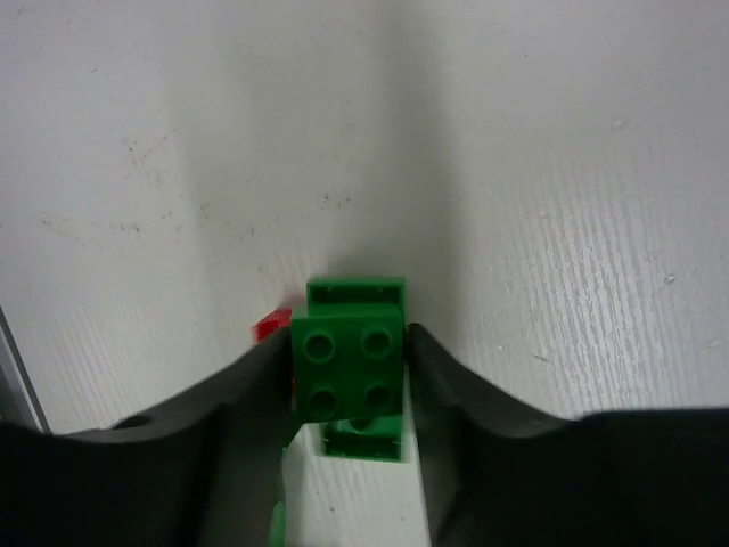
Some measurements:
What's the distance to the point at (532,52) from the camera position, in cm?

Estimated at 12.9 centimetres.

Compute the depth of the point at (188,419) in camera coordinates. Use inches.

Roughly 2.9 inches.

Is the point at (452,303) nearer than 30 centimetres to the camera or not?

yes

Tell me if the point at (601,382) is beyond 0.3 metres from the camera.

no

